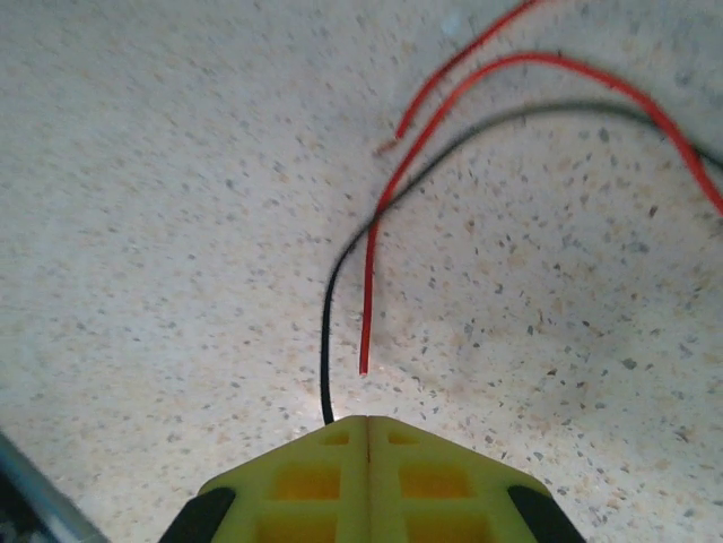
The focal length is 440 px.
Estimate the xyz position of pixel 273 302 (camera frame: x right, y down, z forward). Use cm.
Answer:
(-3.9, 1.1, 19.2)

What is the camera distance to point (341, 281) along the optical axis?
18.0 cm

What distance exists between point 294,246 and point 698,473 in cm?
15.8

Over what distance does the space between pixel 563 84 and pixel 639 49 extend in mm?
24

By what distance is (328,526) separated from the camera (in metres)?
0.058

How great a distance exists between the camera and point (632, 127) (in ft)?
0.464

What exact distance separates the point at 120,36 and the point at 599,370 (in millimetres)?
289

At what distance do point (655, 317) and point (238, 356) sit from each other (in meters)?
0.160

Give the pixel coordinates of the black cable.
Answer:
[325,342]

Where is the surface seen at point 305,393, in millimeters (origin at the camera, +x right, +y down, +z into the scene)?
(-24, 48, 182)

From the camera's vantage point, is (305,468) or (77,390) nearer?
(305,468)

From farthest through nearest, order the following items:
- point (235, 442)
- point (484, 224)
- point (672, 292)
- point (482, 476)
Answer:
point (235, 442)
point (484, 224)
point (672, 292)
point (482, 476)

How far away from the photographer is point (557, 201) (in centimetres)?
14.9

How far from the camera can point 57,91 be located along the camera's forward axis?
26.7 centimetres

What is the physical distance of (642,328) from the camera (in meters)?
0.137

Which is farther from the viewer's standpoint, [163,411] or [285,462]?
[163,411]

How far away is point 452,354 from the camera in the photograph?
0.160 m

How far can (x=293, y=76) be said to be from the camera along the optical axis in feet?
0.646
